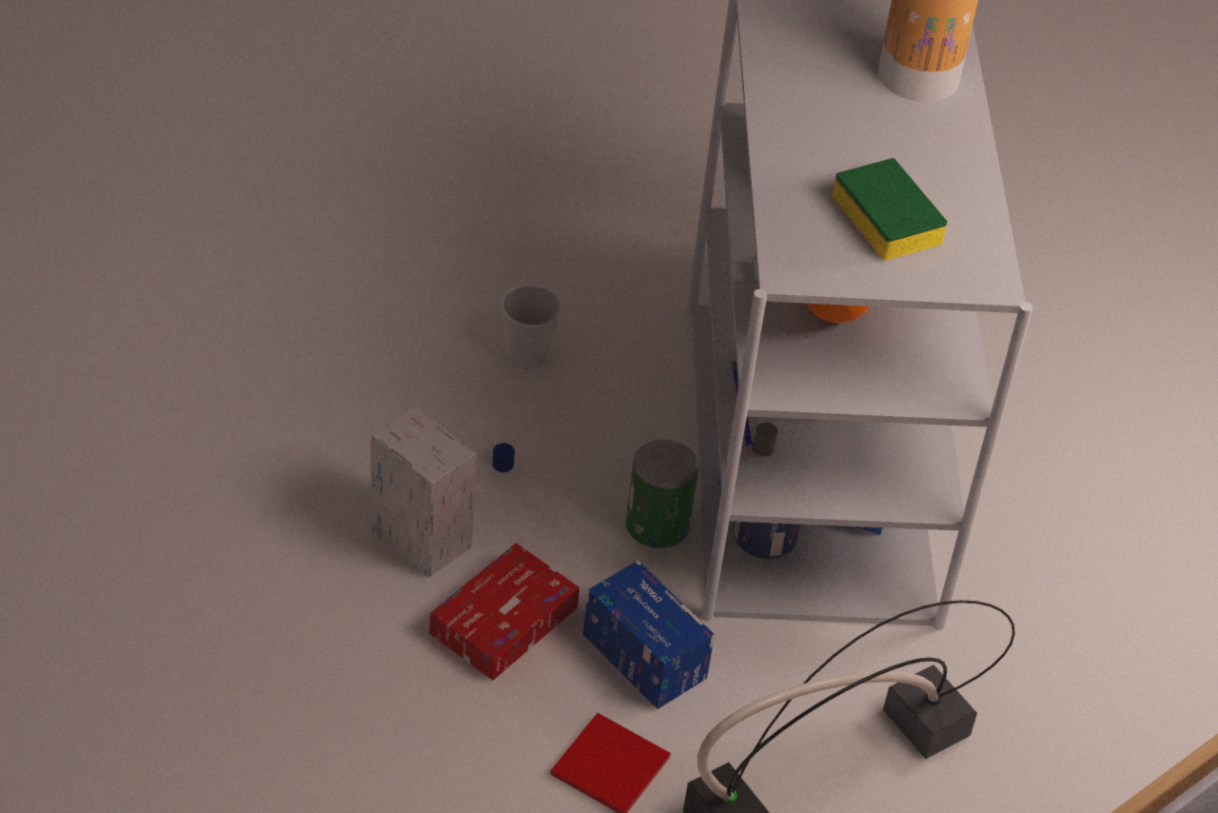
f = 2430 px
Please estimate how far the tile at (610, 763) lies from the box at (648, 634). (Unit: m) Answer in JSON.
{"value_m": 0.14}
the camera and the spot at (699, 251) less than 6 meters apart? Answer in JSON.
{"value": true}
What is the distance between the camera and the sponge at (889, 208)? (Unit: m) Answer in JSON.
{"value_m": 2.41}
How far does the tile at (610, 763) lie from the point of view of this shot? (Unit: m) Answer in JSON.
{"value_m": 2.55}
